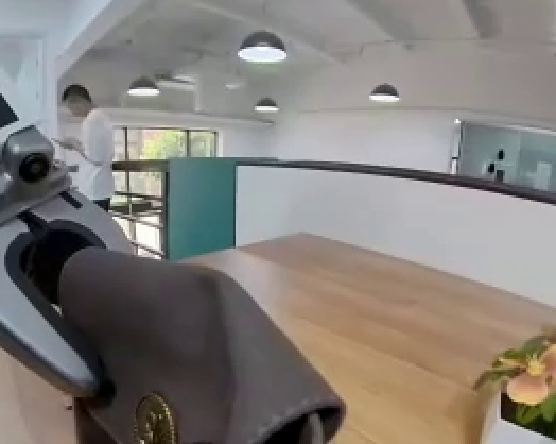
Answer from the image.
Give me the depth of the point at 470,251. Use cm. Looks like 74.6 cm.
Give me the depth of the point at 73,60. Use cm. Looks like 303.3 cm.
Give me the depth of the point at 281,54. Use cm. Looks like 340.8 cm.
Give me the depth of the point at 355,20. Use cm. Looks like 494.8 cm.
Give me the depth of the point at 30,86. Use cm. Looks like 283.2 cm.
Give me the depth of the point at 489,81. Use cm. Looks like 520.0 cm.
